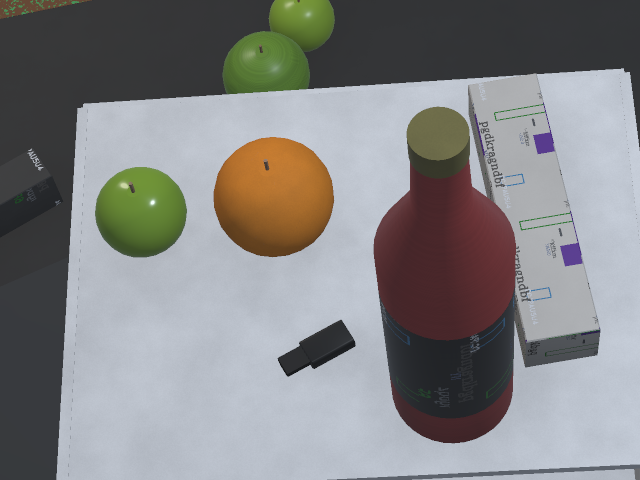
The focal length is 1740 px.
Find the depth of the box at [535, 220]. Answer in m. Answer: Approximately 1.10 m.
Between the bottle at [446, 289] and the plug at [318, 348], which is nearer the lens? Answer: Looks like the bottle.
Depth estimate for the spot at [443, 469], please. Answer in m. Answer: Depth: 1.06 m.
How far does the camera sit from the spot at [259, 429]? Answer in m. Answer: Looks like 1.09 m.
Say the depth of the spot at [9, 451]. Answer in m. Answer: I'd estimate 1.50 m.
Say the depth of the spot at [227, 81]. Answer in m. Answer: The spot at [227, 81] sits about 1.60 m away.
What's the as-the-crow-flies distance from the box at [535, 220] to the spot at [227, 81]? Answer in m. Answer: Around 0.57 m.
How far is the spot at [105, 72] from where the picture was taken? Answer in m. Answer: Estimated at 1.68 m.
